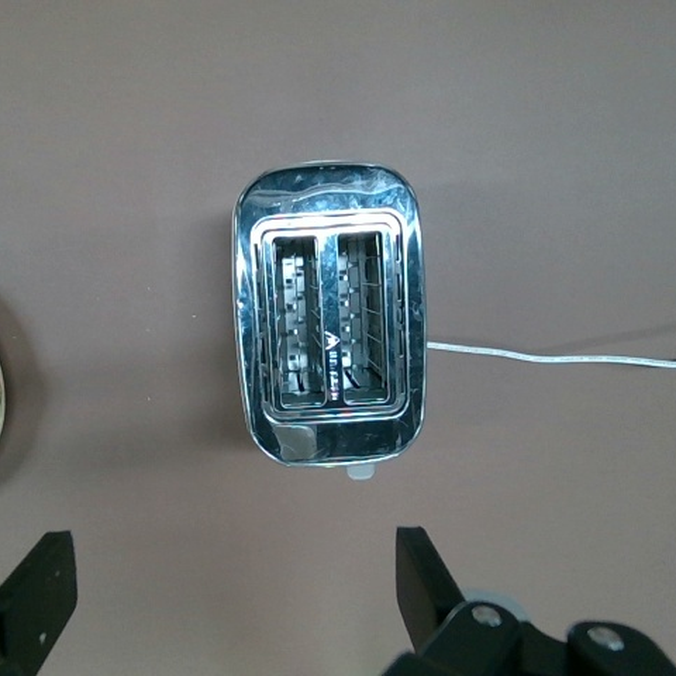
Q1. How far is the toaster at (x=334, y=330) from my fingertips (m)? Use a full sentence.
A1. The gap from the gripper tips to the toaster at (x=334, y=330) is around 0.296 metres.

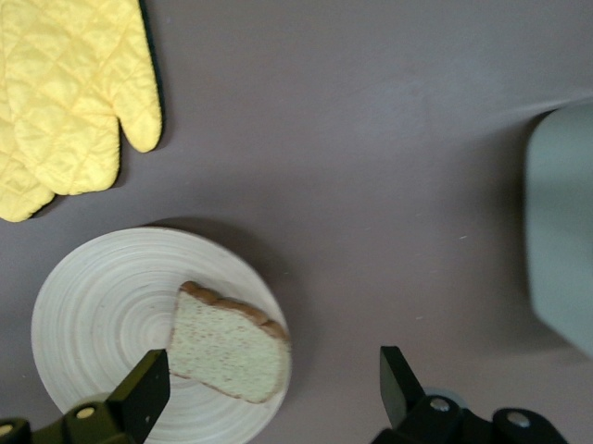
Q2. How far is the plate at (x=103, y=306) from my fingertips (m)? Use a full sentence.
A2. The gap from the gripper tips to the plate at (x=103, y=306) is around 0.343 metres.

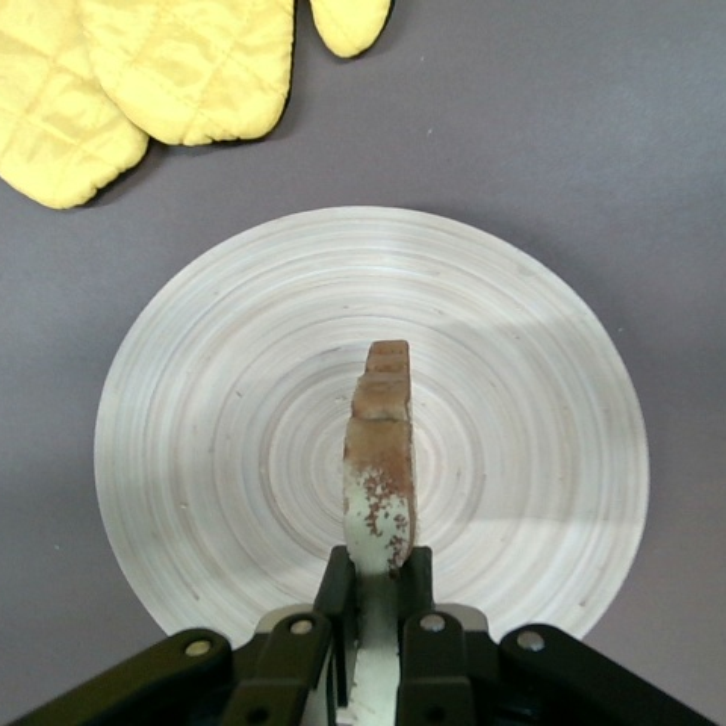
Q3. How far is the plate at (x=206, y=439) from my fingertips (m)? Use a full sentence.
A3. The gap from the gripper tips to the plate at (x=206, y=439) is around 0.201 metres.

